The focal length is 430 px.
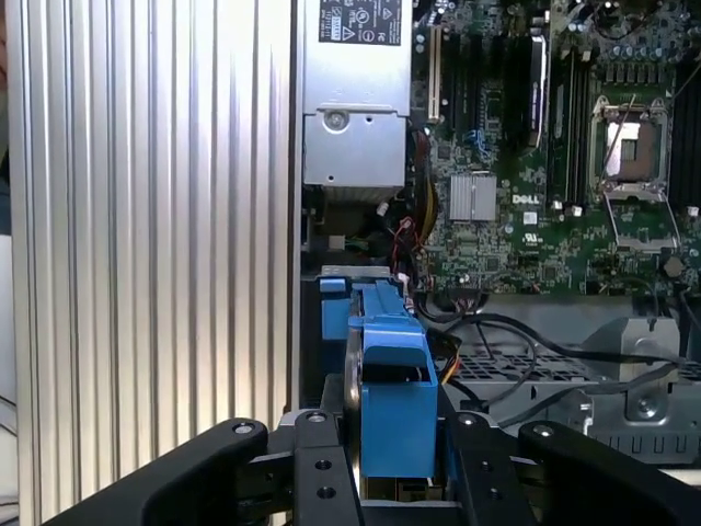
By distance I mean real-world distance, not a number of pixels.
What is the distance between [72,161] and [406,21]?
1.163 feet

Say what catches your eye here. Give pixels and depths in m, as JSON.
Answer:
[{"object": "blue bracket", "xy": [395, 378], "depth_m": 0.126}]

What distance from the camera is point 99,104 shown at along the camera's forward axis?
42.0 cm

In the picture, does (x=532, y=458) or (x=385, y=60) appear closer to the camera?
(x=532, y=458)

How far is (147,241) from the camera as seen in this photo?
433 mm

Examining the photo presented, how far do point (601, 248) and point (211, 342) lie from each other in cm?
40.4

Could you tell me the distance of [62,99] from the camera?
1.373ft

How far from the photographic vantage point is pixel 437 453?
0.12m

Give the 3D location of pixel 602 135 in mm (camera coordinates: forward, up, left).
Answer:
(418, 130, -245)

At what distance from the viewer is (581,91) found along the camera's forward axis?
1.346 ft

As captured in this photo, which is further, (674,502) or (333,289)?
(333,289)

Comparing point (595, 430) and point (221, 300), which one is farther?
point (221, 300)

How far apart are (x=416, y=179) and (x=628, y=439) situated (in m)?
0.28

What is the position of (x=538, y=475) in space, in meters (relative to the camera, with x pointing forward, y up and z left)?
(0.107, -0.052, -0.047)

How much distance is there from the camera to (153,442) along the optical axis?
0.45 metres

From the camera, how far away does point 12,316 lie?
1.547ft

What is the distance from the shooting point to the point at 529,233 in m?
0.42

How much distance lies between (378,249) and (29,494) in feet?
1.47
